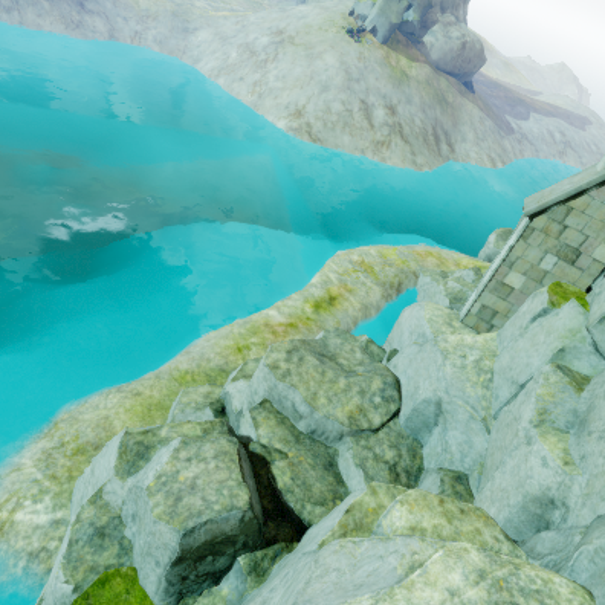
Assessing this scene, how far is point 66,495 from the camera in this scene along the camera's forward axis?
1221 cm

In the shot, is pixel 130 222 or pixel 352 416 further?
pixel 130 222

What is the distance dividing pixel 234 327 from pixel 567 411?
12046 mm

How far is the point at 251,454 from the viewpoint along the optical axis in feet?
33.0

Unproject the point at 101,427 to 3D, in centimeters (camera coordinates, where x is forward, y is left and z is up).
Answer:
(1363, 525, -319)

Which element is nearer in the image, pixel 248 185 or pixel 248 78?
pixel 248 185

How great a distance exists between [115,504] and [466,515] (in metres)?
6.09

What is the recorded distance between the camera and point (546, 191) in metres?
11.1

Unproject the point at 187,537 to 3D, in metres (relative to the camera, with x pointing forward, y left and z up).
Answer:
(8.13, 1.76, -3.58)

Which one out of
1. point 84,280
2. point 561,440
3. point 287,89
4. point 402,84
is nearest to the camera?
point 561,440

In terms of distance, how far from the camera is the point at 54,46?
33.1 metres

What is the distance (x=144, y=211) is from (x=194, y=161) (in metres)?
5.08

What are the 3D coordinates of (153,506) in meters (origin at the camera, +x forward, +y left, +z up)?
(8.42, 2.37, -3.23)

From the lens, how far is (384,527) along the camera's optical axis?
257 inches

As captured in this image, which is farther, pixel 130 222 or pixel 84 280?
pixel 130 222

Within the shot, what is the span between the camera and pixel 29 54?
32051 mm

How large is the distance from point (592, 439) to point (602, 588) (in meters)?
2.44

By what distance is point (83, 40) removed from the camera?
113ft

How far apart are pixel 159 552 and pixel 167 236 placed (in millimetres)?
18273

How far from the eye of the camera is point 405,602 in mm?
4822

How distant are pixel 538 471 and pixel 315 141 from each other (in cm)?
3042

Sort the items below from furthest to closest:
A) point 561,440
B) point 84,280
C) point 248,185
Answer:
point 248,185 → point 84,280 → point 561,440

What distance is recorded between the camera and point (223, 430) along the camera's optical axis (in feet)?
32.2
